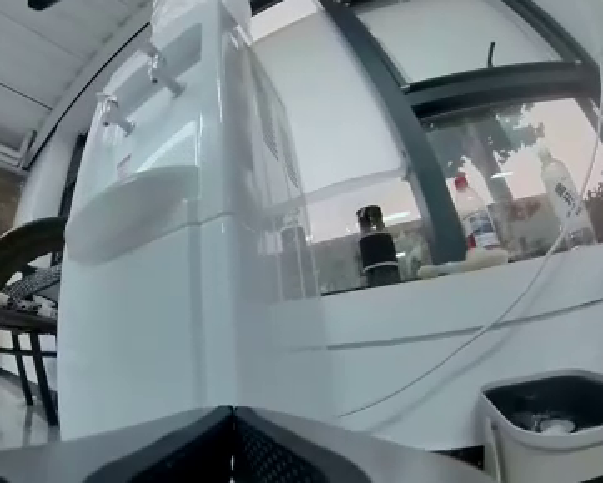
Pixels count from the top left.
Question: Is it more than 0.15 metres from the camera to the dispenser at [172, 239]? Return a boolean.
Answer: True

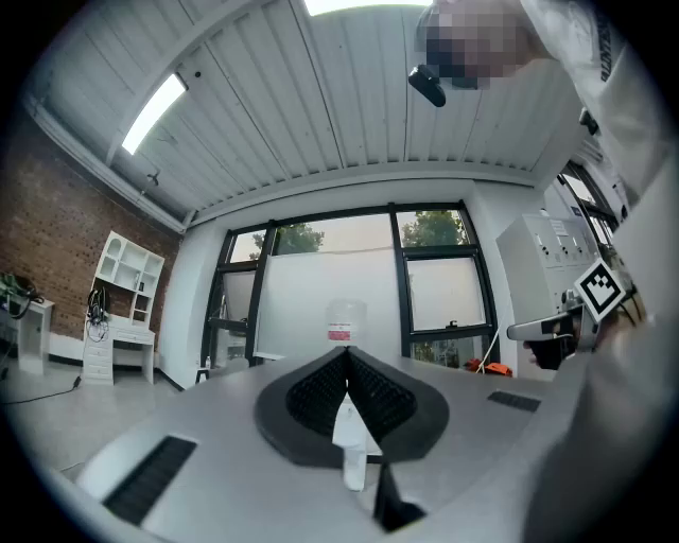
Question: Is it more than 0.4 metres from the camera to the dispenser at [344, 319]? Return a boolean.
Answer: True

